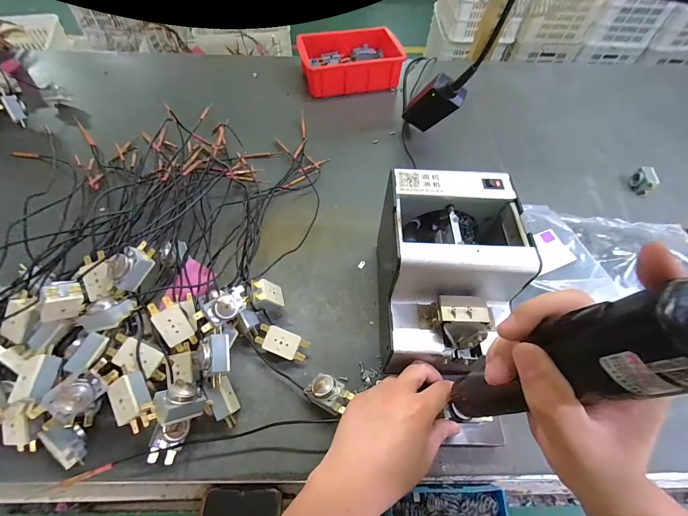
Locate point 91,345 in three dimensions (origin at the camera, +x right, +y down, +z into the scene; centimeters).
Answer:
(-24.0, 8.3, 30.4)

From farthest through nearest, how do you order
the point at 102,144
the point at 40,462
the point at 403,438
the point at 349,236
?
1. the point at 102,144
2. the point at 349,236
3. the point at 40,462
4. the point at 403,438

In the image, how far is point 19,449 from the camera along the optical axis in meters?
0.311

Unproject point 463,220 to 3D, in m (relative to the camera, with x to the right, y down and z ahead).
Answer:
(0.137, -0.043, 0.366)

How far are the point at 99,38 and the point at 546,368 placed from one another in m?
2.291

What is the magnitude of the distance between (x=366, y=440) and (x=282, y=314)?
19.5 centimetres

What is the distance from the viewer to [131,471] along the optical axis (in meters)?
0.310

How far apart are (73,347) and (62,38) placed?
54.11 inches

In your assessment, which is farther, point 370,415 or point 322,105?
point 322,105

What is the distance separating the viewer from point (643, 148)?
57.3 cm

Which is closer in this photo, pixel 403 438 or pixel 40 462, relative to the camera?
pixel 403 438

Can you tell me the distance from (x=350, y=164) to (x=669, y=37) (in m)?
1.982

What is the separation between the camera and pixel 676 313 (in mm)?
114

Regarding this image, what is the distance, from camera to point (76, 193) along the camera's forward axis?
46.7 centimetres

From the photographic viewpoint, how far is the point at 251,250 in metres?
0.413

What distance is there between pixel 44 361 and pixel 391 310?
0.323m

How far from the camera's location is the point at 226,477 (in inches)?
12.29

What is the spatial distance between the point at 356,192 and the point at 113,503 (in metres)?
0.477

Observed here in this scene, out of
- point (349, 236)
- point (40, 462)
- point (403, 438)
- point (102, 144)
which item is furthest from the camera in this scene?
point (102, 144)

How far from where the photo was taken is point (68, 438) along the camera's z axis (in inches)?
11.75

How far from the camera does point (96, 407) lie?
1.060 feet

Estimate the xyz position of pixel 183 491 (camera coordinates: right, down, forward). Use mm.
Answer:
(-164, 239, 328)

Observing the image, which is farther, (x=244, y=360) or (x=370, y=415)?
(x=244, y=360)
